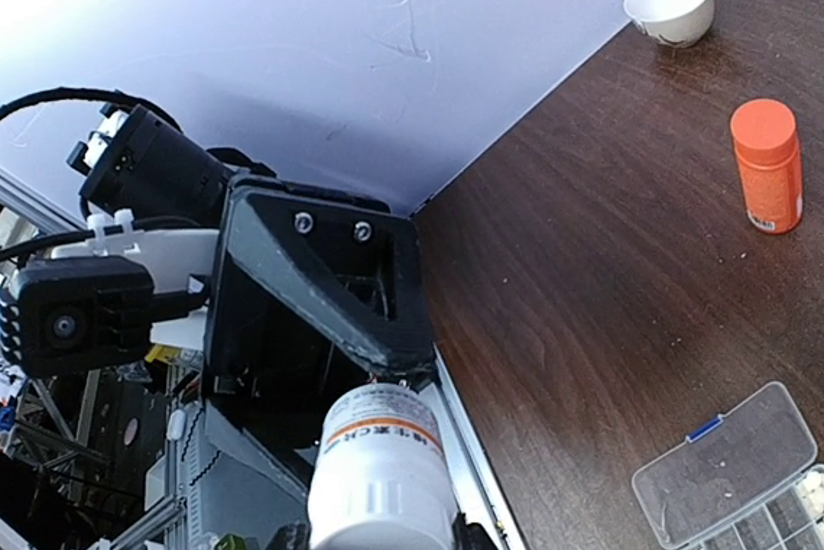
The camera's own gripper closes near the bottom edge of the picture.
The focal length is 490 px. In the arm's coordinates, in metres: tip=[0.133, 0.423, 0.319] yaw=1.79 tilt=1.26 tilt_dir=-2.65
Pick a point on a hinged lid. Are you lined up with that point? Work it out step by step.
Hinged lid: pixel (750, 449)
Spot straight below the gripper: (382, 545)
Error right in the picture ≈ 0.091 m
Error up in the picture ≈ 0.068 m
Picture right, in the arm's axes = (cos(yaw), sin(yaw)) = (cos(1.79), sin(1.79)) = (-0.217, 0.976)
Picture up, in the arm's axes = (-sin(yaw), cos(yaw)) = (-0.976, -0.217)
Move = error right × picture right + error up × picture up = 0.091 × (-0.217, 0.976) + 0.068 × (-0.976, -0.217) = (-0.086, 0.074) m
Target = tip + move = (0.133, 0.423) + (-0.086, 0.074) = (0.047, 0.497) m
Length of the move = √((-0.086)² + 0.074²) = 0.113 m
Lined up (within 0.02 m)? 0.113 ≥ 0.02, so no
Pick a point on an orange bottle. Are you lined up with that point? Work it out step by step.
Orange bottle: pixel (764, 128)
Spot straight below the gripper: (382, 545)
Error right in the picture ≈ 0.201 m
Error up in the picture ≈ 0.230 m
Picture right, in the arm's axes = (cos(yaw), sin(yaw)) = (cos(1.79), sin(1.79)) = (-0.217, 0.976)
Picture up, in the arm's axes = (-sin(yaw), cos(yaw)) = (-0.976, -0.217)
Move = error right × picture right + error up × picture up = 0.201 × (-0.217, 0.976) + 0.230 × (-0.976, -0.217) = (-0.268, 0.146) m
Target = tip + move = (0.133, 0.423) + (-0.268, 0.146) = (-0.135, 0.569) m
Length of the move = √((-0.268)² + 0.146²) = 0.305 m
Lined up (within 0.02 m)? 0.305 ≥ 0.02, so no
